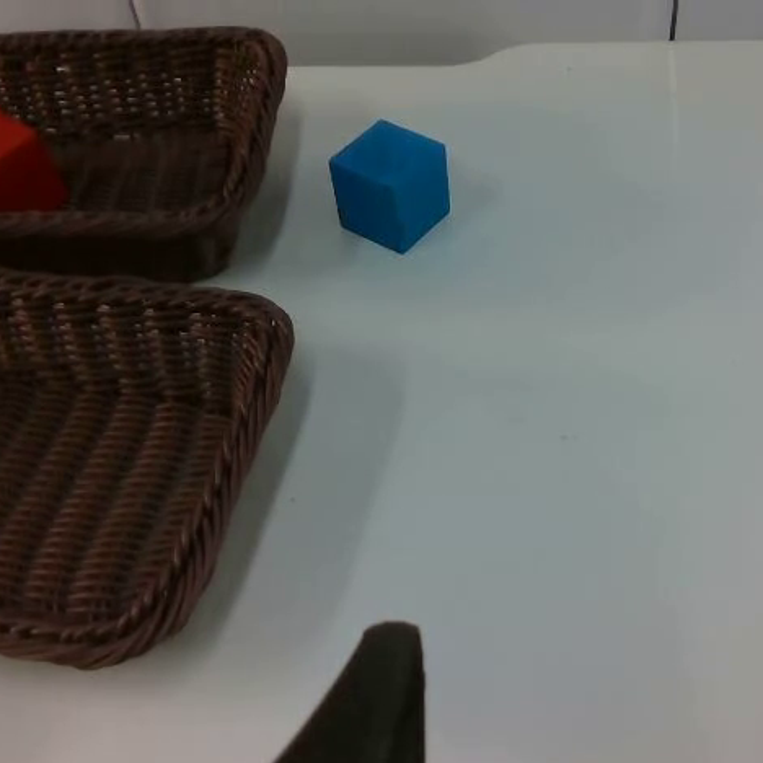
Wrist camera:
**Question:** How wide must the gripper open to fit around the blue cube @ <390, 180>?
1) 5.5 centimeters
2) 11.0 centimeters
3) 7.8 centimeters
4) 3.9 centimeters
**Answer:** 3

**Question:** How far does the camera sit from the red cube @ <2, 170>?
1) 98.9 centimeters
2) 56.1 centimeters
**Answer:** 2

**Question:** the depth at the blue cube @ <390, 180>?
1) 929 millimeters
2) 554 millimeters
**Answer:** 2

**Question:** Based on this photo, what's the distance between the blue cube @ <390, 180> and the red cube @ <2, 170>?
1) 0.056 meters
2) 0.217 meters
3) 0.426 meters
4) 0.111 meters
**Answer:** 2

